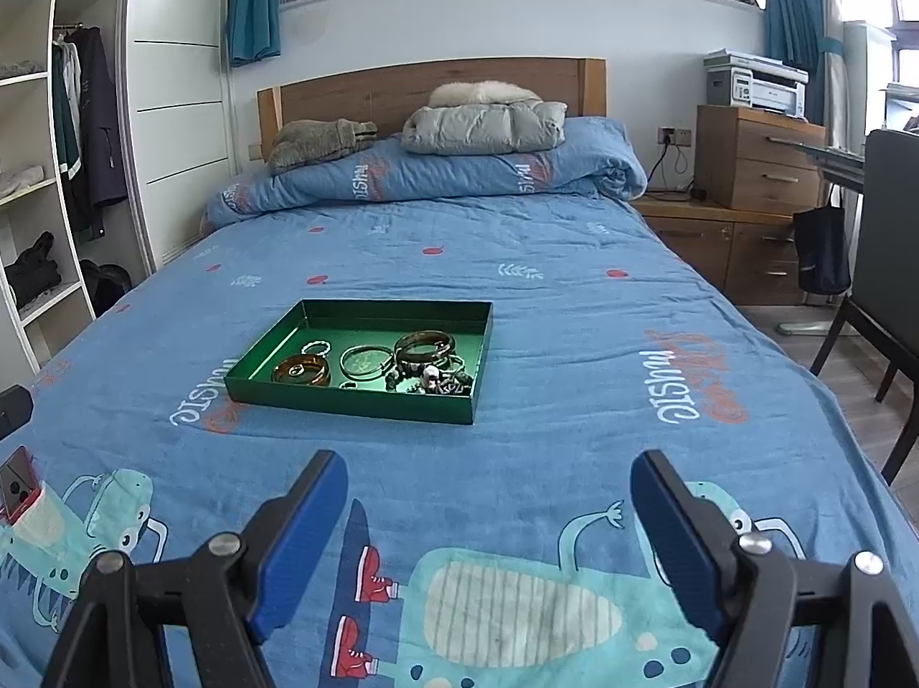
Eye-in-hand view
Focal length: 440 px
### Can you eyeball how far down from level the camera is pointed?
approx. 30°

